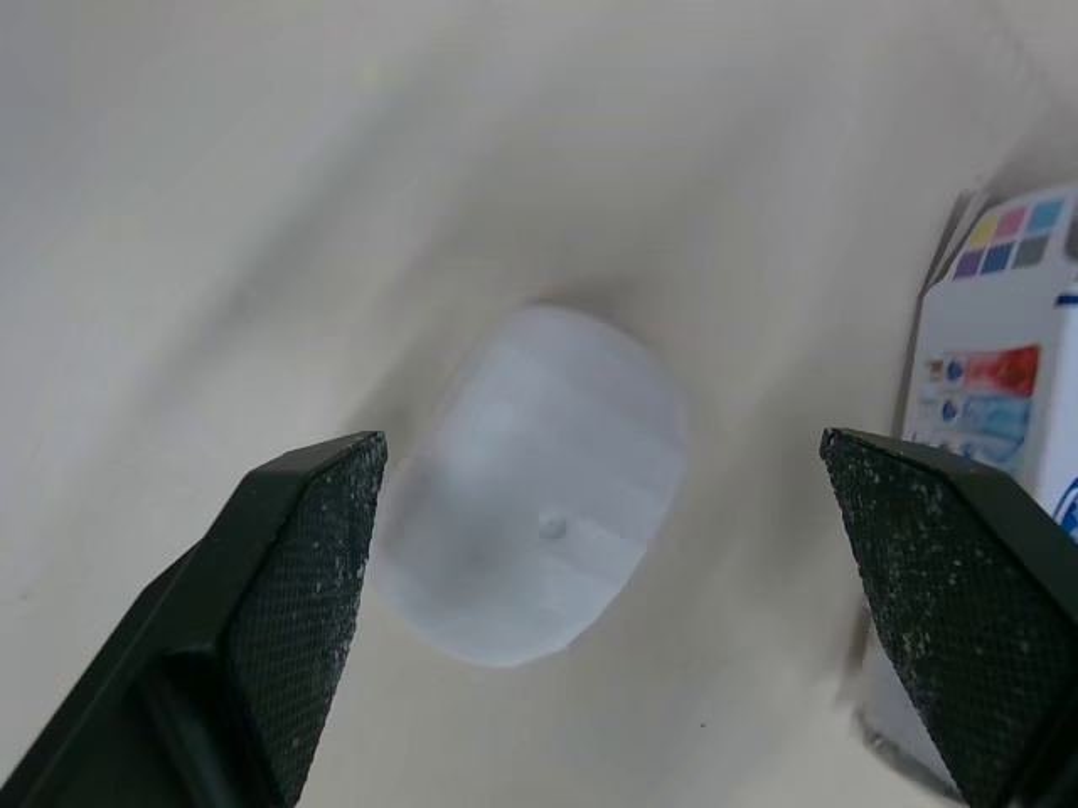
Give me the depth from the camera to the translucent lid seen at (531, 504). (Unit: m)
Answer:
roughly 0.100 m
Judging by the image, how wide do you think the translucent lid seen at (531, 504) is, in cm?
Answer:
roughly 3.9 cm
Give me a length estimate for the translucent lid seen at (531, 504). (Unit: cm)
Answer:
roughly 5.8 cm
